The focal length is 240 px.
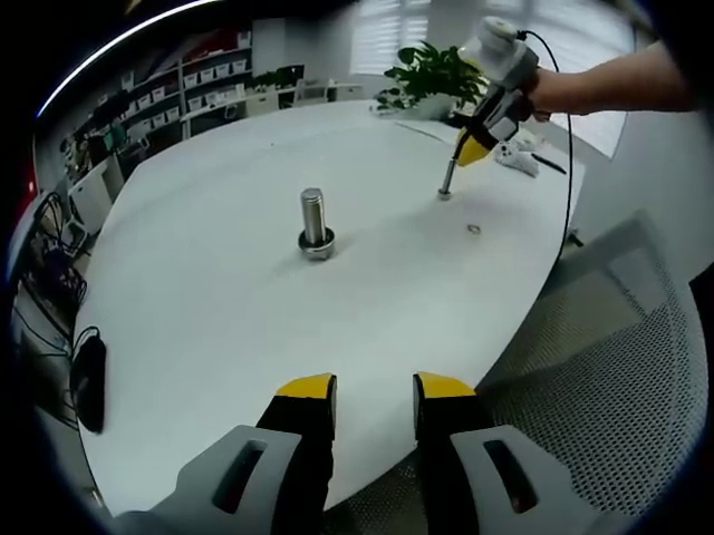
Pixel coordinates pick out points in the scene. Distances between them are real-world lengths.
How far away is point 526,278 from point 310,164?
389 millimetres

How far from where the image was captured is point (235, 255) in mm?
229

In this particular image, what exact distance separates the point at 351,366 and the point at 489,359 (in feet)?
0.367

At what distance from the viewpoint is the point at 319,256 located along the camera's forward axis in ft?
0.751

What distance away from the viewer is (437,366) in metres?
0.165

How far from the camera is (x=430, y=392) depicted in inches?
3.64

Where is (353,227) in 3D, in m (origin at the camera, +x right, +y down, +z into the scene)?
(-0.019, -0.050, 0.268)

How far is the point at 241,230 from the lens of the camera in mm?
258

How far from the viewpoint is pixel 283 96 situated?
2.260m

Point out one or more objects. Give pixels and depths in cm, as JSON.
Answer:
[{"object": "large bolt", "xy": [314, 214], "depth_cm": 19.8}, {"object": "slim stud", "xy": [446, 178], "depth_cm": 31.1}, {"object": "round white tabletop", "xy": [224, 333], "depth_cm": 16.9}]

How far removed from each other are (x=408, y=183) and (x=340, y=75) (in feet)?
12.448

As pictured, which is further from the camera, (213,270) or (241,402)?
(213,270)

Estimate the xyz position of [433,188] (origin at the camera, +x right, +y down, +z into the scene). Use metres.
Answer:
(0.101, -0.131, 0.351)

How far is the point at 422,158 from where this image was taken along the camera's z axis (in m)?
0.447

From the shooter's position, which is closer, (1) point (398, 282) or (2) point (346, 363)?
(2) point (346, 363)

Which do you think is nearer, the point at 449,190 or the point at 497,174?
the point at 449,190

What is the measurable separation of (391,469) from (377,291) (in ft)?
0.485

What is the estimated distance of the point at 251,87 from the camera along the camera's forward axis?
2.241 metres
